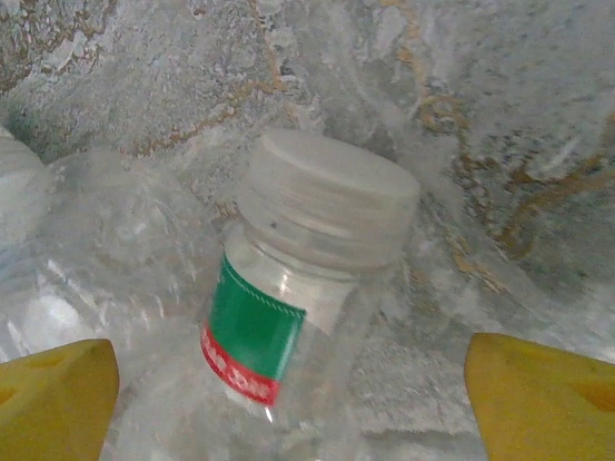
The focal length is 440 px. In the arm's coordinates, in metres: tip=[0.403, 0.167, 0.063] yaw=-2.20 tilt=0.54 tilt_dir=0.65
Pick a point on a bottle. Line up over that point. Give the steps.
Bottle: at (253, 388)
Going straight down, the gripper lands at: (295, 355)
Error right in the image ≈ -0.009 m
Error up in the image ≈ -0.010 m
Image right, in the arm's axes = (cos(yaw), sin(yaw)) = (cos(-2.20), sin(-2.20)) = (-0.589, -0.808)
Image up, in the arm's axes = (-sin(yaw), cos(yaw)) = (0.808, -0.589)
Move = error right * image right + error up * image up = -0.009 * (-0.589, -0.808) + (-0.010) * (0.808, -0.589) = (-0.003, 0.013) m
New position = tip + move = (0.403, 0.167) + (-0.003, 0.013) = (0.400, 0.180) m
Length of the move = sqrt((-0.003)^2 + 0.013^2) = 0.013 m
Lined up before moving (within 0.02 m)? 0.013 < 0.02, so yes
